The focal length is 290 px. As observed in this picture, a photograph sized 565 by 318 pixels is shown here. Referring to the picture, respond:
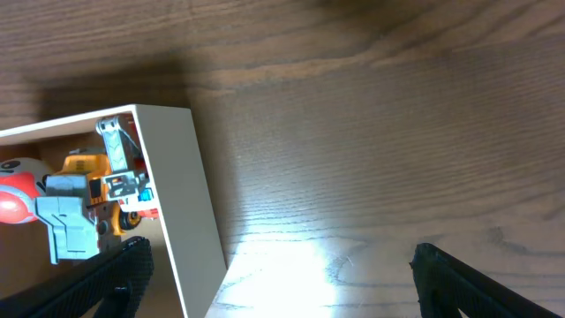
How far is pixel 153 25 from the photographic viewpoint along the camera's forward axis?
294 mm

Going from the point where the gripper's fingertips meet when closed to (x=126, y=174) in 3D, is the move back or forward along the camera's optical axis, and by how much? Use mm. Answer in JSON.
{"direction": "forward", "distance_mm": 129}

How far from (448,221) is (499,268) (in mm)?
74

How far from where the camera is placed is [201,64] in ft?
0.970

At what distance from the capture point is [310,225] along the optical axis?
30.8 centimetres

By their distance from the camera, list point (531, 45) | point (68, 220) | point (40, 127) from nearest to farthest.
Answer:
point (40, 127) → point (68, 220) → point (531, 45)

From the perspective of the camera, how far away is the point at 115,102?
0.309 m

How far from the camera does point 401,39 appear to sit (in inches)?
10.87

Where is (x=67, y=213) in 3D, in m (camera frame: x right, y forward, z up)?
(-0.181, 0.242, -0.047)

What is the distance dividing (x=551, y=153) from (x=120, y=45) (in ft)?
1.473

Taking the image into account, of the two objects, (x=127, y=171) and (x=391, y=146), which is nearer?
(x=127, y=171)

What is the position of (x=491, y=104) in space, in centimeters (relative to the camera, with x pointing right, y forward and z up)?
(20.6, 27.7, 5.2)

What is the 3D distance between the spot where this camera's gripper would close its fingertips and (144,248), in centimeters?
4.6

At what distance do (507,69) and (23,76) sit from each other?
502mm

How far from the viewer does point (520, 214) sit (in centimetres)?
28.7

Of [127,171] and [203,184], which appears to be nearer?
[127,171]

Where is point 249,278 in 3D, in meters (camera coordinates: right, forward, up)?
(-0.034, 0.321, -0.136)

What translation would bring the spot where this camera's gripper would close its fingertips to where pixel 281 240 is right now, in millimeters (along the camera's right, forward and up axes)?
(2, 217, -56)

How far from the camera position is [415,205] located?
0.295 m

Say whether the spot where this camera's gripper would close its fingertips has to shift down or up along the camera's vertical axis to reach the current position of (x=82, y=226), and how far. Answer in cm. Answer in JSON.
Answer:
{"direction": "down", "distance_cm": 2.5}

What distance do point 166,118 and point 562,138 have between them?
0.373m

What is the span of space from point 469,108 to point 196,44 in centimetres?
28.0

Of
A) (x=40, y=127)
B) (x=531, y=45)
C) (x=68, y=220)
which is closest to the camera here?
(x=40, y=127)

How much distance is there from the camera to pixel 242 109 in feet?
0.978

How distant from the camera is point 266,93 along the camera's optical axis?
0.294 m

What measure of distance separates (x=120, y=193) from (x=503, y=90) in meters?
0.358
